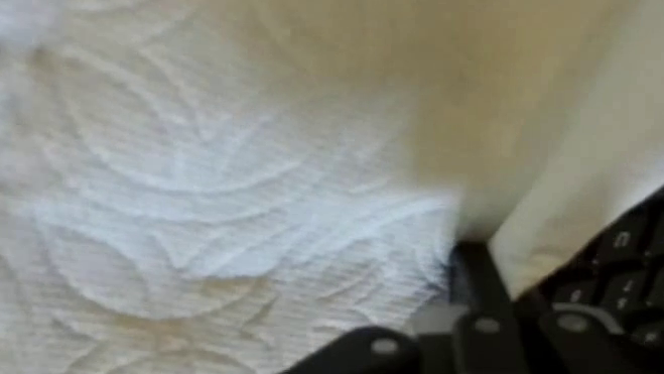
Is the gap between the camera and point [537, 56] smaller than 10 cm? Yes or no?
no
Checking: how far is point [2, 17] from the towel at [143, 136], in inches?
1.2
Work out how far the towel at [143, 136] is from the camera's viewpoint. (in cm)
14.0
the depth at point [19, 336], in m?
0.151
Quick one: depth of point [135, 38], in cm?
13.0
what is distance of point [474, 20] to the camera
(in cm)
14.9
